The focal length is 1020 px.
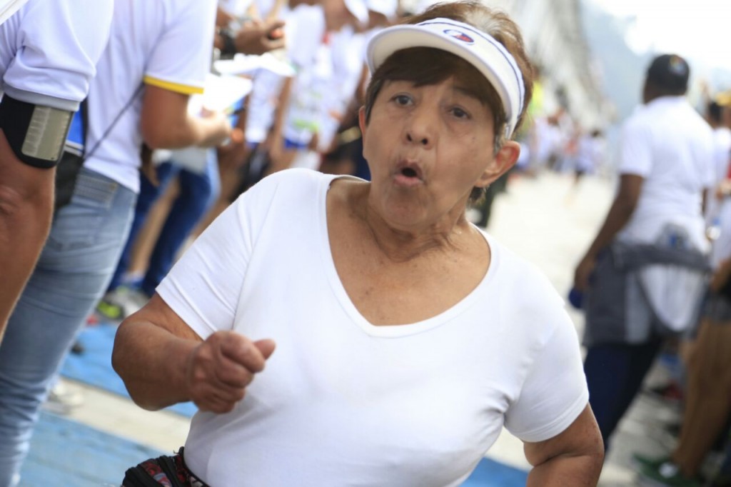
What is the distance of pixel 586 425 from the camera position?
2121mm

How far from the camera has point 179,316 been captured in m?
1.83

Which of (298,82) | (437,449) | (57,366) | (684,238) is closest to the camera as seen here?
(437,449)

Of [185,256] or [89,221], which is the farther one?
[89,221]

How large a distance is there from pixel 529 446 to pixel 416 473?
428 millimetres

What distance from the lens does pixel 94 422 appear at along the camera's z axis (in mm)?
4301

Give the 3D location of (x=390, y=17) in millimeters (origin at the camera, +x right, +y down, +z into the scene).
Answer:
(210, -1876, 8492)

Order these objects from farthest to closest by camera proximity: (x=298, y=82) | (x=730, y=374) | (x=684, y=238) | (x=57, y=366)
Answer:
(x=298, y=82) > (x=730, y=374) > (x=684, y=238) > (x=57, y=366)

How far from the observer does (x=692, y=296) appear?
485cm

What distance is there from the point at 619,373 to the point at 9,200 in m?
3.40

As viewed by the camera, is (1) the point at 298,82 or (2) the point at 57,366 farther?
(1) the point at 298,82

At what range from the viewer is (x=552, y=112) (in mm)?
57750

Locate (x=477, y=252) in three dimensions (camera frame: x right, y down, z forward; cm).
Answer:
(23, 2, 207)

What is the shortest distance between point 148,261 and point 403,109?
4.56 meters

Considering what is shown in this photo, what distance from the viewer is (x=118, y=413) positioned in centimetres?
446

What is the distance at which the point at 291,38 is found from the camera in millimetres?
7332

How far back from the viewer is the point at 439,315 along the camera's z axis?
188cm

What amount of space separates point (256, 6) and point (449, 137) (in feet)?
16.0

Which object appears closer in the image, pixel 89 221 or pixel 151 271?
pixel 89 221

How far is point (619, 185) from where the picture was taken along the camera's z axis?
4980 mm

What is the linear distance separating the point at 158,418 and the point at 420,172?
119 inches

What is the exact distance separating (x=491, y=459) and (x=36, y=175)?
11.5 ft

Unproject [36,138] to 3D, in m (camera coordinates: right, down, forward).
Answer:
(-0.66, -0.21, 2.06)
